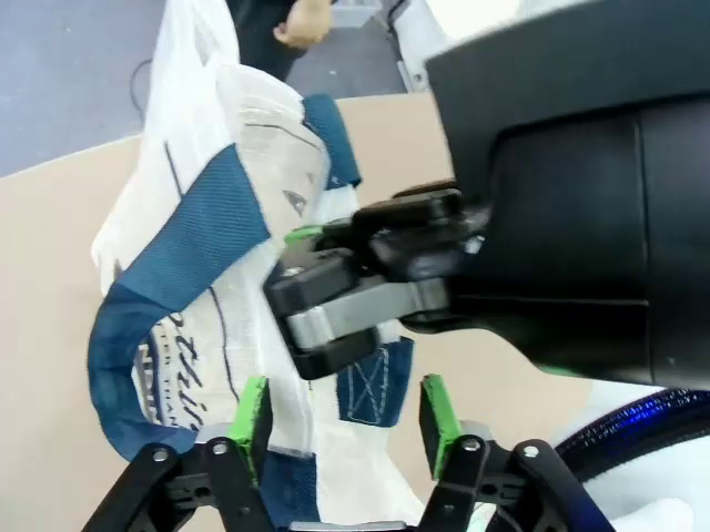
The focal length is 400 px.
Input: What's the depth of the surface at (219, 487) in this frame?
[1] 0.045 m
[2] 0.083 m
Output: [2] 0.083 m
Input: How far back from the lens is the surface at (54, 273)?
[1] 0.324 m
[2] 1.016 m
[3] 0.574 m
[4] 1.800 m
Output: [1] 0.324 m
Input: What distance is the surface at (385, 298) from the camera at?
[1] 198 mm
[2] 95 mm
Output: [2] 95 mm
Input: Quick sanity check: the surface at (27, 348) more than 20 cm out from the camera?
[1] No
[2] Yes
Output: [2] Yes
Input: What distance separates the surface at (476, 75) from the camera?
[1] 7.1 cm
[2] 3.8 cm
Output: [1] 7.1 cm
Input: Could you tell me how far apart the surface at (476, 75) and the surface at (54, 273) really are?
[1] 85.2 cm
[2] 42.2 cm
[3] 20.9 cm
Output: [2] 42.2 cm
